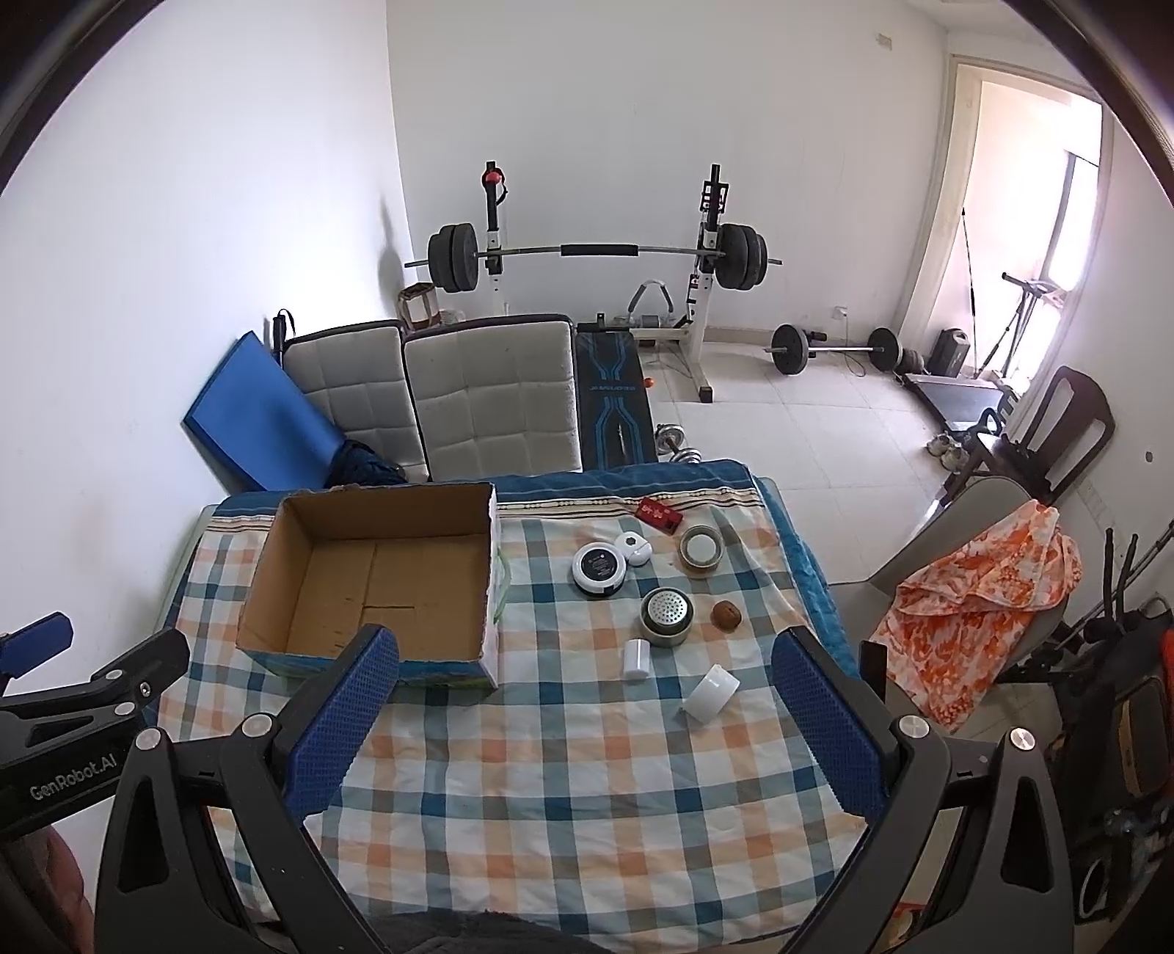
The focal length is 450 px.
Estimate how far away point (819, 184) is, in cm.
171.6
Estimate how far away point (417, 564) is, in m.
0.639
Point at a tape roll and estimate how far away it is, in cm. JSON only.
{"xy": [711, 695], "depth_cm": 46.4}
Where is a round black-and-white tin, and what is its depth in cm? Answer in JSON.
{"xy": [600, 569], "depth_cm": 61.7}
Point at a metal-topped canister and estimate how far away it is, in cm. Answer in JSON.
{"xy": [666, 617], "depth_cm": 53.6}
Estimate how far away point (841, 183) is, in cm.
168.6
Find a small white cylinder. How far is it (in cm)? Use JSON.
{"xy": [637, 659], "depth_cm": 52.6}
